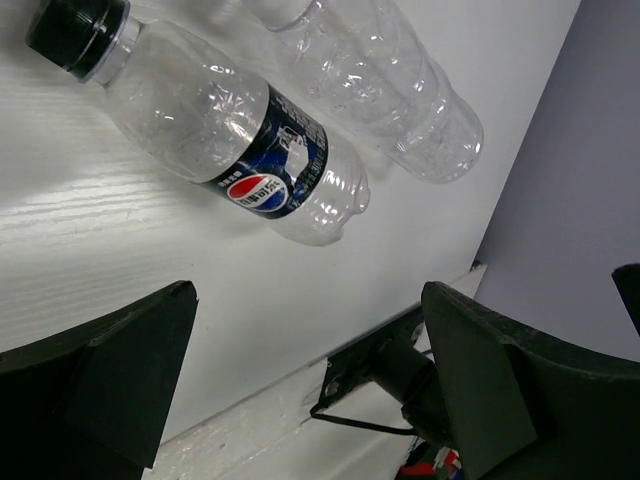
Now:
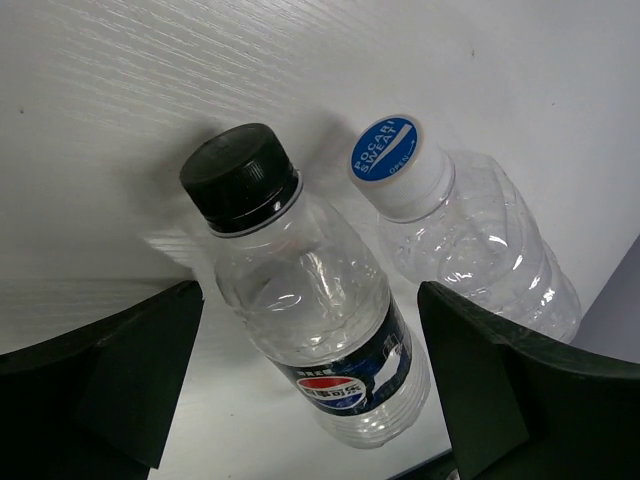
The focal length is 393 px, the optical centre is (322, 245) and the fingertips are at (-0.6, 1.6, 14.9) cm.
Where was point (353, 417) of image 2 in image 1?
[294, 214]
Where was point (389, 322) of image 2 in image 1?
[276, 116]
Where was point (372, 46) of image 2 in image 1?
out of view
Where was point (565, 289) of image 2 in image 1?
[458, 102]
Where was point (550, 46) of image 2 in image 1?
out of view
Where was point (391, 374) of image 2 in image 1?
[303, 164]
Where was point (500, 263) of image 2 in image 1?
[382, 64]
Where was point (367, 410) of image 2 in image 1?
[299, 203]
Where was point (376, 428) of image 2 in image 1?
[321, 222]
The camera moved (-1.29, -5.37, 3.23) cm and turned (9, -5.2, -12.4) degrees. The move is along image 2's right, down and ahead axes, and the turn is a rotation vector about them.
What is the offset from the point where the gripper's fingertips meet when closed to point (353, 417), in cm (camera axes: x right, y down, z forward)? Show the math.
Same point in image 1: (294, 214)
Lens distortion: small
Without the rotation = (294, 214) rotated by (-9, 5.2, 12.4) degrees = (330, 274)
Shift in y = 274 - 417 = -143 px
Pixels from centre = 274 - 245 = 29 px
Depth = (focal length * move down - pixels from centre * move ahead) / shift = (393 * (-5.37) - 29 * 3.23) / (-143) = (-2110.41 - 93.67) / (-143) = -2204.08 / (-143) = 15.4 cm
Right of the camera = (x - centre x) * depth / focal length = (353 - 322) * 15.4 / 393 = 1.2 cm
Down from the camera = (y - centre y) * depth / focal length = (417 - 245) * 15.4 / 393 = 6.7 cm
From the fingertips = (right, down, depth) - fingertips = (1.2, 6.7, 15.4) - (-0.6, 1.6, 14.9) = (1.8, 5.1, 0.5) cm
Is that point where the fingertips would close? no
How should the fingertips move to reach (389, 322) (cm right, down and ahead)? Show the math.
Same point in image 1: (276, 116)
Lens distortion: small
Without the rotation = (276, 116) rotated by (-9, 5.2, 12.4) degrees = (334, 179)
Shift in y = 179 - 322 = -143 px
Pixels from centre = 179 - 245 = -66 px
Depth = (focal length * move down - pixels from centre * move ahead) / shift = (393 * (-5.37) - (-66) * 3.23) / (-143) = (-2110.41 - (-213.18)) / (-143) = -1897.23 / (-143) = 13.3 cm
Right of the camera = (x - centre x) * depth / focal length = (389 - 322) * 13.3 / 393 = 2.3 cm
Down from the camera = (y - centre y) * depth / focal length = (322 - 245) * 13.3 / 393 = 2.6 cm
From the fingertips = (right, down, depth) - fingertips = (2.3, 2.6, 13.3) - (-0.6, 1.6, 14.9) = (2.9, 1.0, -1.6) cm
Is that point where the fingertips would close? maybe
